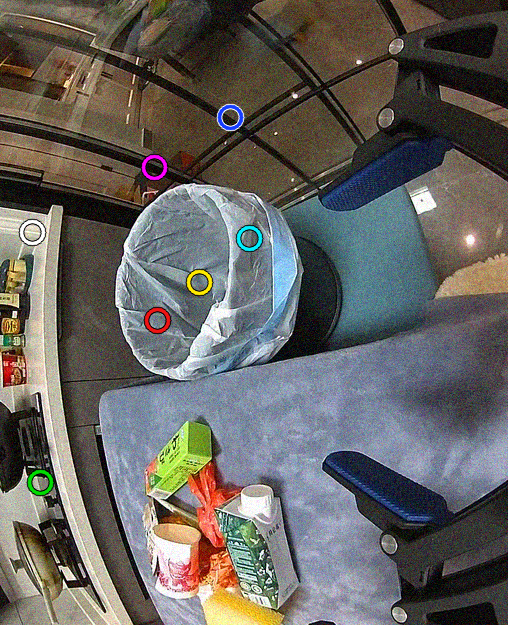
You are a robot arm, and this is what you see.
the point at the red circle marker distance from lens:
44.2 centimeters.
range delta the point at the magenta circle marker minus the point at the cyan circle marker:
44.9 centimeters.
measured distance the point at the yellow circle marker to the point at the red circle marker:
11.6 centimeters.
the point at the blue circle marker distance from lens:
65.1 centimeters.
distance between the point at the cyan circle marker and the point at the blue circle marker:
56.3 centimeters.
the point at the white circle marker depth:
74.2 centimeters.
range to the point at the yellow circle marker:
52.4 centimeters.
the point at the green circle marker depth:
75.5 centimeters.
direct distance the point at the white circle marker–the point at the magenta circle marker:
45.6 centimeters.
